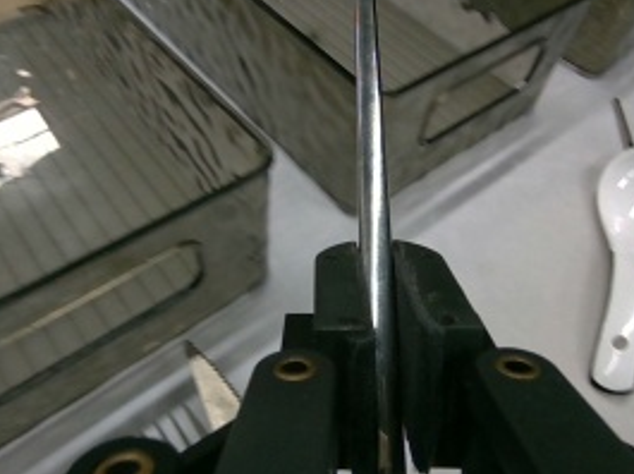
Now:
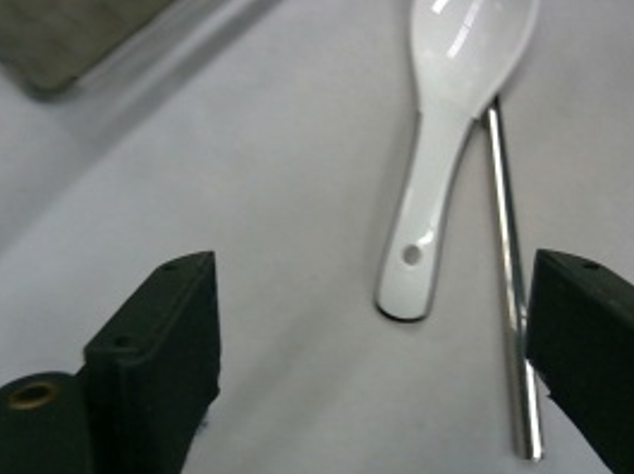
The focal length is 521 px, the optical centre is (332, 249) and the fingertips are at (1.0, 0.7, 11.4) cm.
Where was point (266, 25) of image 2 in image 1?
[496, 188]
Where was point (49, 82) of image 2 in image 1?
[354, 204]
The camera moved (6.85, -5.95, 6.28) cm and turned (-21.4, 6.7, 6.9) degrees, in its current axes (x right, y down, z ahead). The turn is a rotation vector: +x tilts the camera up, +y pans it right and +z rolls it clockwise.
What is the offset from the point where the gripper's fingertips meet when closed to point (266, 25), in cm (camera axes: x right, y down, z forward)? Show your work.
Same point in image 1: (496, 188)
Lens distortion: small
Corrected for the turn = (496, 188) rotated by (21.4, -6.7, -6.9) degrees = (426, -42)
Shift in x = 426 − 266 = 160 px
Pixels from centre = 426 − 332 = 94 px
Depth = (focal length × move right − pixels from centre × move ahead) / shift = (521 × 6.85 − 94 × 6.28) / 160 = (3568.85 − 590.32) / 160 = 2978.53 / 160 = 18.6 cm
Right of the camera = (x − centre x) × depth / focal length = (266 − 332) × 18.6 / 521 = -2.4 cm
Down from the camera = (y − centre y) × depth / focal length = (25 − 249) × 18.6 / 521 = -8.0 cm
Offset = (right, down, depth) − fingertips = (-2.4, -8.0, 18.6) − (1.0, 0.7, 11.4) = (-3.4, -8.7, 7.2) cm
Between the fingers? no
